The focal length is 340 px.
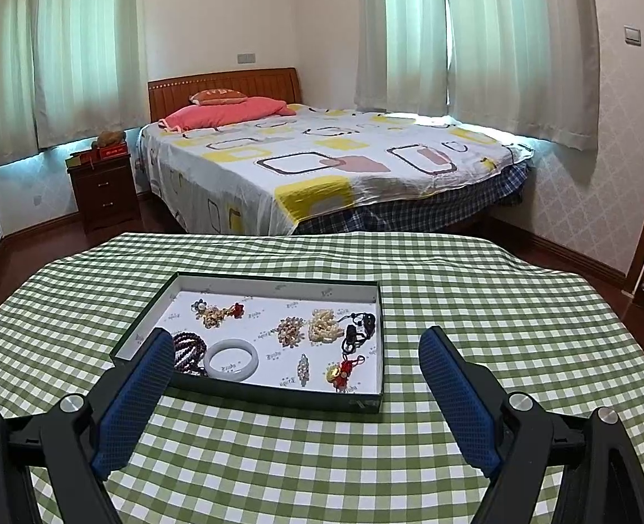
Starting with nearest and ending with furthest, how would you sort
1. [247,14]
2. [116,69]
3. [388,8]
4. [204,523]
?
[204,523], [388,8], [116,69], [247,14]

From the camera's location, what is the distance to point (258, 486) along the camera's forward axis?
0.270 meters

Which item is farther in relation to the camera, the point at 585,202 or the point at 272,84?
the point at 272,84

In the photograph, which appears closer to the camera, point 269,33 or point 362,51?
point 362,51

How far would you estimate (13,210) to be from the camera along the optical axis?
181.1 cm

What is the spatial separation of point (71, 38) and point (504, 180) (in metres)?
2.876

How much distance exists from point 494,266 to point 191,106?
2.346m

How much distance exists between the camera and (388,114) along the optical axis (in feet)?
6.851

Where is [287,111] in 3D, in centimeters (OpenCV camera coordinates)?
(-24.8, -111.3, 237.0)

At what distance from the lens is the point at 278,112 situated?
235.4cm

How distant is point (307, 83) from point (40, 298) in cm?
287.0

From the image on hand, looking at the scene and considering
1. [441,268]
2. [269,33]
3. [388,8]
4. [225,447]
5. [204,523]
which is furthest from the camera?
[269,33]

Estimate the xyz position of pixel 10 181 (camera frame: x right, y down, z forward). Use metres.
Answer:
(-2.314, -0.565, 1.719)

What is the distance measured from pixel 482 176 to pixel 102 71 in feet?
8.322

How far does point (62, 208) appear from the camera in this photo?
6.843 feet

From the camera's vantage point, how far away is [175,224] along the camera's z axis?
2064mm

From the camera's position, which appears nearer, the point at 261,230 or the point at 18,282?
the point at 261,230

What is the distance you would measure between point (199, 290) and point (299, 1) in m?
3.055

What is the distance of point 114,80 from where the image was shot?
75.48 inches

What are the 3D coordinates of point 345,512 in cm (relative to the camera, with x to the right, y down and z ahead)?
(2.5, 22.4, 24.8)

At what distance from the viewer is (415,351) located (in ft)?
1.408

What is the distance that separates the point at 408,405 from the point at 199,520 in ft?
0.812

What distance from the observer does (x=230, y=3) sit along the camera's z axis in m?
2.261
